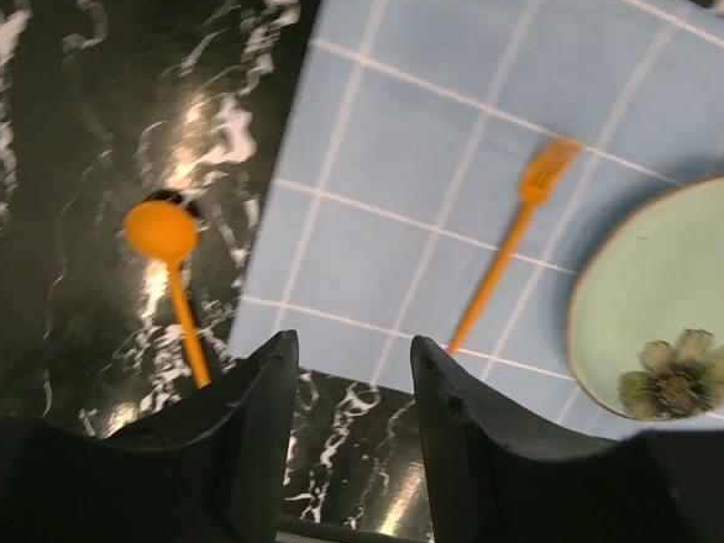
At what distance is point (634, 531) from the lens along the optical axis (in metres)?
0.04

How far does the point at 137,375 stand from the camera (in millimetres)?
344

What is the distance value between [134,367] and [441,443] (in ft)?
0.99

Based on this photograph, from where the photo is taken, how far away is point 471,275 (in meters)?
0.34

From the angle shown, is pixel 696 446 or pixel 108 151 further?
pixel 108 151

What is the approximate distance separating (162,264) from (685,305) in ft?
1.25

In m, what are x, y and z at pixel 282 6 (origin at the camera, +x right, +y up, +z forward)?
(-0.044, 0.147, 0.269)

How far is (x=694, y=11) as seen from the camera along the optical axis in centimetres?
29.1

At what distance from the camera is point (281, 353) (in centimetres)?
12.3

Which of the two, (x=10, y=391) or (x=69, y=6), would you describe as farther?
(x=10, y=391)

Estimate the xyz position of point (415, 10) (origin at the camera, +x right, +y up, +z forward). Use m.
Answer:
(0.031, 0.149, 0.276)

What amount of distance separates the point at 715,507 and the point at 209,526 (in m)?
0.06

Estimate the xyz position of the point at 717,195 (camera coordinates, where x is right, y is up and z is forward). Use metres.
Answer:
(0.237, 0.051, 0.319)

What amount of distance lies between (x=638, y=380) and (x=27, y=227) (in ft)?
1.48

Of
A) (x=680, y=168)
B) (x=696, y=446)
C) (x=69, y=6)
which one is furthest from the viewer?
(x=680, y=168)

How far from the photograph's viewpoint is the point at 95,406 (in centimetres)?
35.0

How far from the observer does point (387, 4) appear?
274 mm

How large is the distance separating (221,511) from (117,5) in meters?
0.28

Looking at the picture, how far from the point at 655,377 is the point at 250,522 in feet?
1.29

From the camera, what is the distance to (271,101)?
11.26 inches

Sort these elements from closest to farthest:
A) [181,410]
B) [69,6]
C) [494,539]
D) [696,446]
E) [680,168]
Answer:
[696,446] < [494,539] < [181,410] < [69,6] < [680,168]

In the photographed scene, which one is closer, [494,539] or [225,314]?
[494,539]

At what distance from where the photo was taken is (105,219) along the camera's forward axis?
301 millimetres
